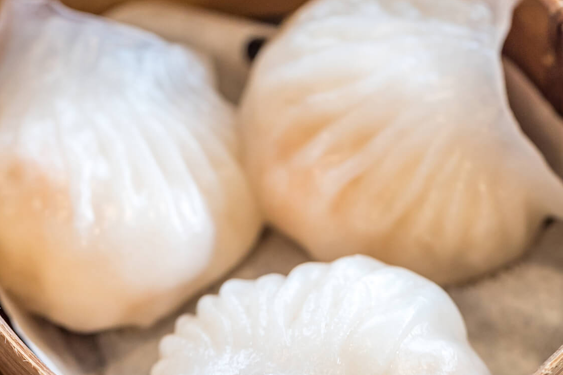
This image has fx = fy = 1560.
### How far from the camera would you say the pleated dumpling wrapper at pixel column 319, row 362 is? Tell me briefly.
Somewhere near 257 mm.

